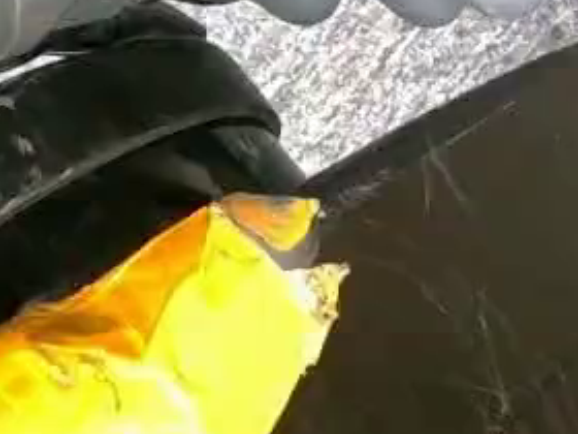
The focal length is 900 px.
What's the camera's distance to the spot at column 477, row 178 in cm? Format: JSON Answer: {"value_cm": 14.9}
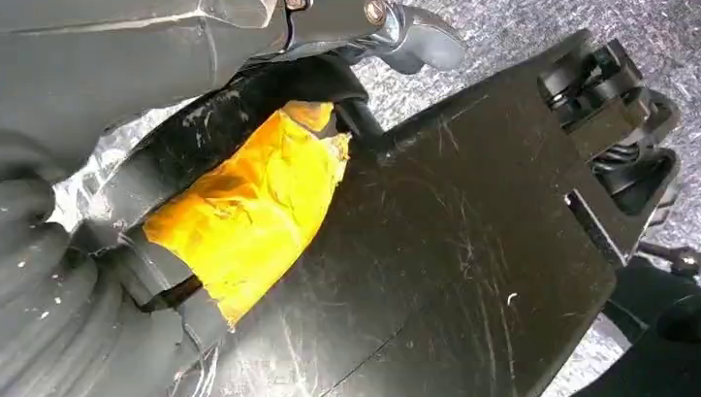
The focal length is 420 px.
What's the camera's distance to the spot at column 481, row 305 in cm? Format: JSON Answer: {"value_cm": 12.5}
